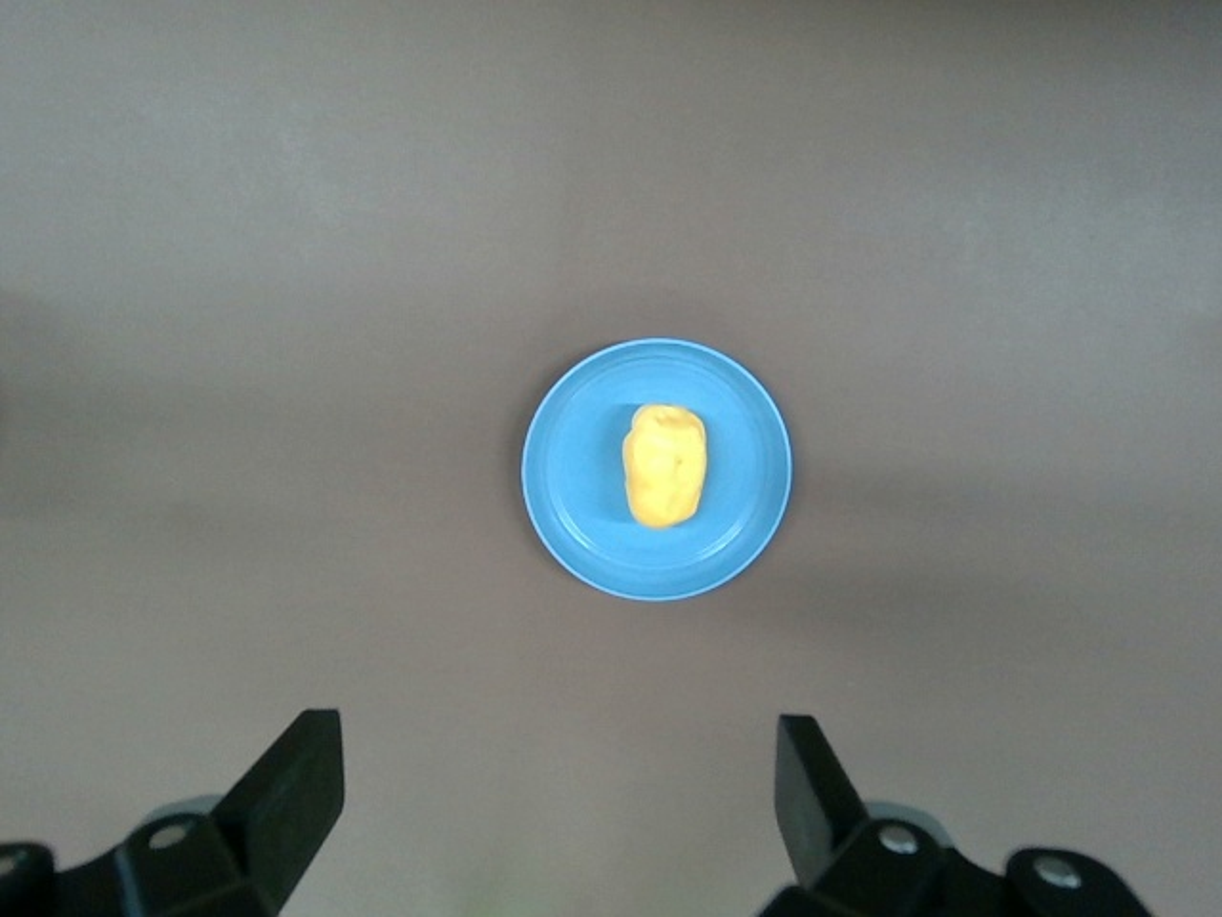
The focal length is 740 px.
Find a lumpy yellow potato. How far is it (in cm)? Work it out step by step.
Position in the image: (663, 444)
Opposite edges: (664, 405), (664, 526)
Span in the image = 526 - 405 = 121 px
Real span ≈ 8.4 cm
Distance from the camera = focal length · real span / span in the image = 740 · 8.4 / 121 = 51.4 cm
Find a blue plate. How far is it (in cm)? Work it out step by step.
Position in the image: (583, 520)
Opposite edges: (562, 564), (751, 375)
Span in the image = √((751 - 562)² + (564 - 375)²) = 267 px
Real span ≈ 19.9 cm
Distance from the camera = focal length · real span / span in the image = 740 · 19.9 / 267 = 55.2 cm
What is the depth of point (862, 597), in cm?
58.7
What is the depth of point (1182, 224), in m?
0.527
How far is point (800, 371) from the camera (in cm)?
54.9
